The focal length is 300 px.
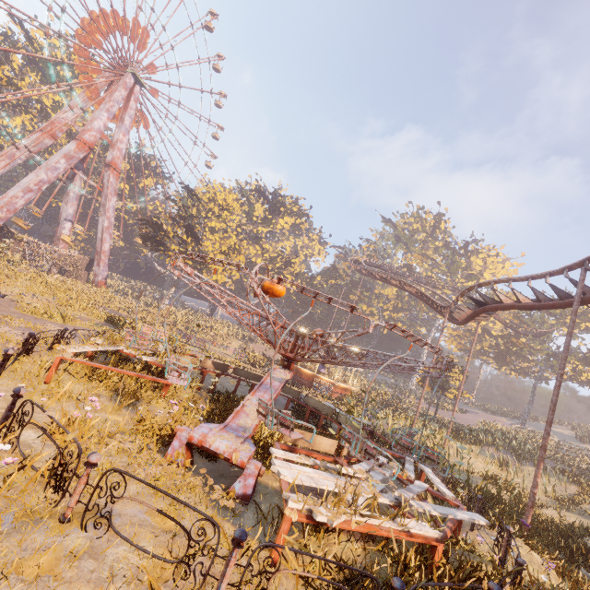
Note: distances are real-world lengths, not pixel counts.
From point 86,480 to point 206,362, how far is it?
8543 mm

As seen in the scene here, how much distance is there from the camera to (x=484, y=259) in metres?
56.6

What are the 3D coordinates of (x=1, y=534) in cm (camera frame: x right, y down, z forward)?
(-300, 244, 301)

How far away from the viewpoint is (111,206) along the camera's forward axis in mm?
38062

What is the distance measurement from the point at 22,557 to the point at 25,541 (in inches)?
17.8

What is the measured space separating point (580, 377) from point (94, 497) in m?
52.2

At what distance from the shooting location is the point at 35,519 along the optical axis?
10.9 feet

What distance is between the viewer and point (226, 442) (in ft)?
18.2

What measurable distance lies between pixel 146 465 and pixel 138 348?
3.71 meters

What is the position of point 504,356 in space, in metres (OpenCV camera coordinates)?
(30.90, 9.03, 43.47)

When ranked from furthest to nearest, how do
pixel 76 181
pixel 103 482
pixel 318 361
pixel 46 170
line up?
pixel 76 181, pixel 46 170, pixel 318 361, pixel 103 482

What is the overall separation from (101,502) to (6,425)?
2.28m

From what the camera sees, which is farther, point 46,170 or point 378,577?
point 46,170

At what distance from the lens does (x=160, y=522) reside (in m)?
4.04

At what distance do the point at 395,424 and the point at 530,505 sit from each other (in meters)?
9.71

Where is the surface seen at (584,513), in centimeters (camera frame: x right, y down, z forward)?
(1506, 1137, 1532)

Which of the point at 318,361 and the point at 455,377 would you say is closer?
the point at 318,361

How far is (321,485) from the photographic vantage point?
534cm

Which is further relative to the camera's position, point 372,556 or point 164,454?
point 164,454

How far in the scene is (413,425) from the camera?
19688mm

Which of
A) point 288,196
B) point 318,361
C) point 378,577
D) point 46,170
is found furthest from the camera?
point 288,196

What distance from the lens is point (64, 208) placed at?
3991cm

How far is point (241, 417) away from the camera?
6.88 m
